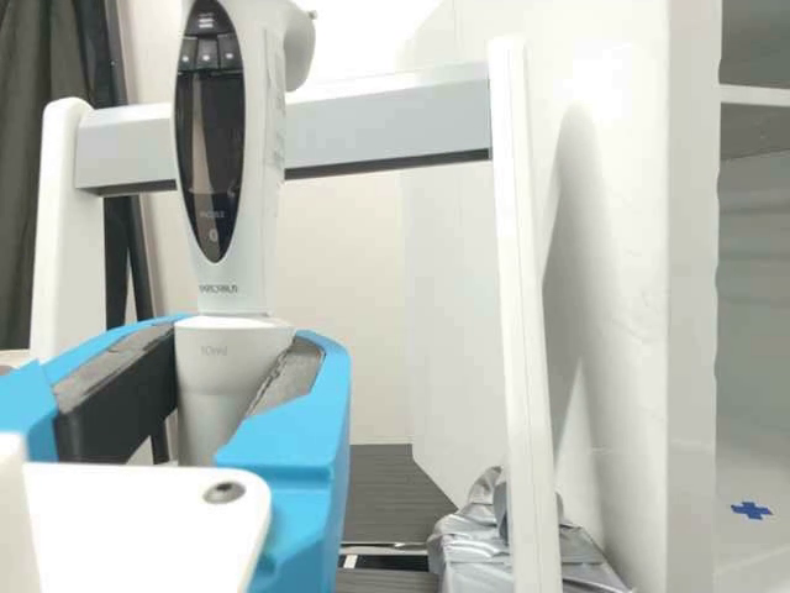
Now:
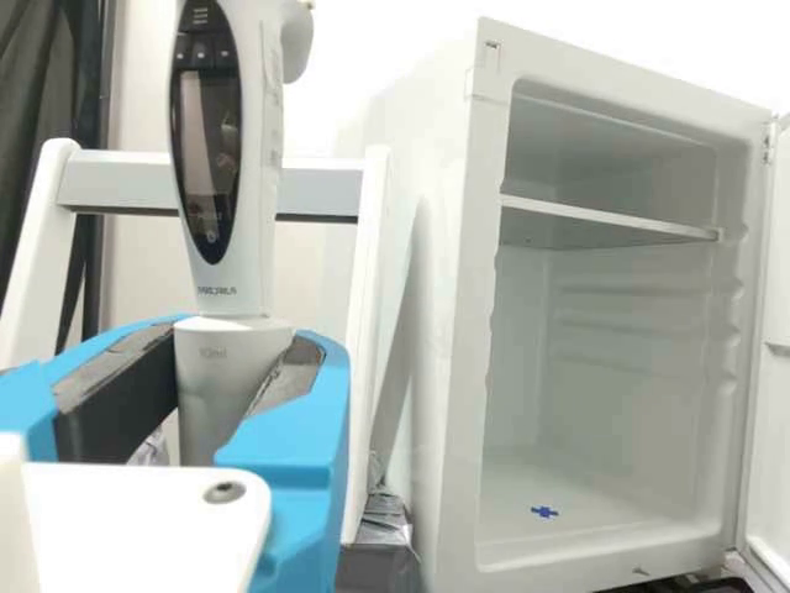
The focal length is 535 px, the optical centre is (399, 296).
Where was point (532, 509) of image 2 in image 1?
[734, 508]
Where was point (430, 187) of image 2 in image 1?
[586, 88]
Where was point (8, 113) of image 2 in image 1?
[17, 95]
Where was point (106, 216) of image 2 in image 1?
[141, 197]
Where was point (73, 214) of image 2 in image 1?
[99, 198]
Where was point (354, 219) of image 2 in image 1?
[482, 153]
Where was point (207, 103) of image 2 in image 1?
moved
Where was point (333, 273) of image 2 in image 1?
[418, 231]
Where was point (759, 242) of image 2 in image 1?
out of view
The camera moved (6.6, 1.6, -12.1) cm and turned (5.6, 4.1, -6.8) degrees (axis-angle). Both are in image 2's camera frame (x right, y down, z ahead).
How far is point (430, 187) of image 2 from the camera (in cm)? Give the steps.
In image 1: (586, 88)
Lens distortion: small
Without the rotation = (586, 88) rotated by (-5.6, -4.1, 6.8) degrees = (558, 170)
Shift in x = 558 - 430 = 128 px
Pixels from centre = 558 - 399 = 159 px
Depth = (focal length × move right - pixels from centre × move ahead) / shift = (535 × 6.6 - 159 × (-12.1)) / 128 = (3531 - (-1923.9)) / 128 = 5454.9 / 128 = 42.6 cm
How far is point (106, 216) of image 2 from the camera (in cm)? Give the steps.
In image 1: (141, 197)
Lens distortion: small
Without the rotation = (141, 197) rotated by (-5.6, -4.1, 6.8) degrees = (108, 215)
Shift in x = 108 - 106 = 2 px, too small to triangulate
Depth ≈ 127.4 cm
